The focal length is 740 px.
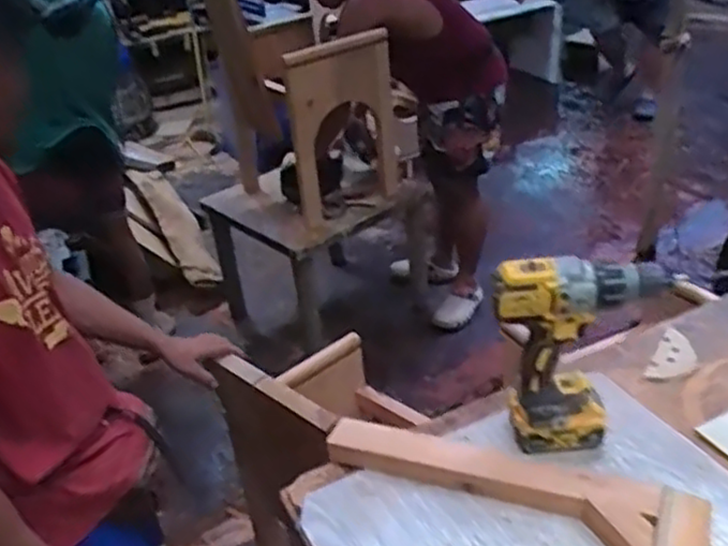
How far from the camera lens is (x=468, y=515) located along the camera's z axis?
90.7cm

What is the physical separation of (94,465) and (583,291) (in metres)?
0.764

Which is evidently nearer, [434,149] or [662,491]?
[662,491]

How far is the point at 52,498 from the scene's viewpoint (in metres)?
1.061

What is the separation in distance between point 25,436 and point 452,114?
215.4 centimetres

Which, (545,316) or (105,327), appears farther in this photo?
(105,327)

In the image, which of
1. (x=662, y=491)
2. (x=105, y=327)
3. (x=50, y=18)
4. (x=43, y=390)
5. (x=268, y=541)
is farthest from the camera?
(x=268, y=541)

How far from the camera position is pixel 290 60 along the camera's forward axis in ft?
7.802

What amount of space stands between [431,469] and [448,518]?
2.93 inches

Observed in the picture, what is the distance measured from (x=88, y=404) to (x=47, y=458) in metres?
0.104

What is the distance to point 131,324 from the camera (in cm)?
145.5

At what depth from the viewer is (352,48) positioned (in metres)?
2.595

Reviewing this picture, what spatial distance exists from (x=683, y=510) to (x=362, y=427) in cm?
40.1

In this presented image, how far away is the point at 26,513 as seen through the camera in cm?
104.6

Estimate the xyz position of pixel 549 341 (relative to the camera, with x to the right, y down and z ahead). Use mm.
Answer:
(229, 85, 921)

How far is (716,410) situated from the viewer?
1.035 metres

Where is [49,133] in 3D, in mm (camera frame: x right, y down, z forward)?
(-1056, -469, 2482)

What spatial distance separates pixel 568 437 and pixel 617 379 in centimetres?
21.4

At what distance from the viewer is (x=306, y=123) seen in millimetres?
2649

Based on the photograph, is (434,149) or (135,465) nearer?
(135,465)

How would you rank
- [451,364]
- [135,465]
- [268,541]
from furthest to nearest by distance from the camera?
[451,364] > [268,541] > [135,465]

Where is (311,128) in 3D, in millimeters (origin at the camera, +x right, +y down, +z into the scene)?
(-189, -521, 2670)

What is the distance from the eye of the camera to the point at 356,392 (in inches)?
76.36
